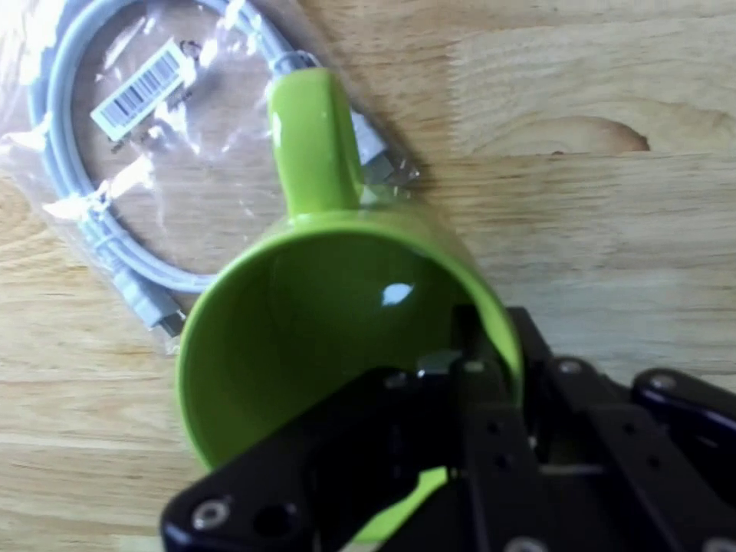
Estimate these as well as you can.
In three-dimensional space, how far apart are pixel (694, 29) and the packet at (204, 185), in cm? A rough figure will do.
22 centimetres

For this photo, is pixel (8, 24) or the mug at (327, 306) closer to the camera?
the mug at (327, 306)

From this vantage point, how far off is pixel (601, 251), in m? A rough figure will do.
0.25 metres

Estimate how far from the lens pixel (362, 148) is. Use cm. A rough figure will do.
24 centimetres

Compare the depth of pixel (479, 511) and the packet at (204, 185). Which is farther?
the packet at (204, 185)

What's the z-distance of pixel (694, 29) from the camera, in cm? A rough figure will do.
22 centimetres

